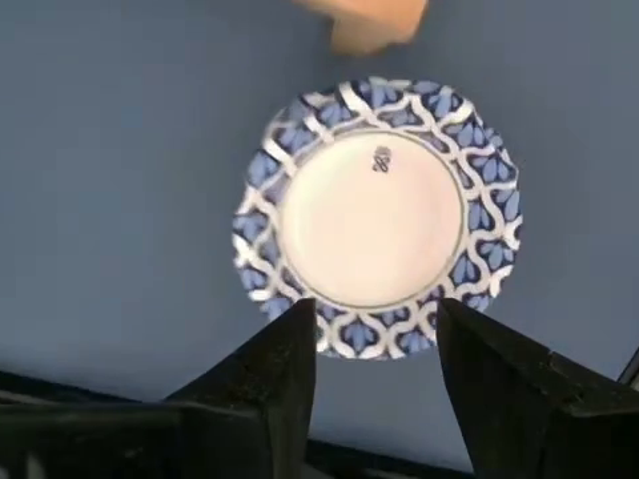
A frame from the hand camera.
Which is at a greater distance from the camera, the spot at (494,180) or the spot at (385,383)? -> the spot at (385,383)
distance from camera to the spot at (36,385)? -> around 353 millimeters
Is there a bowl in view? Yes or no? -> yes
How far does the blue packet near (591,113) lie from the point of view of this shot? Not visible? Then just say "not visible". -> not visible
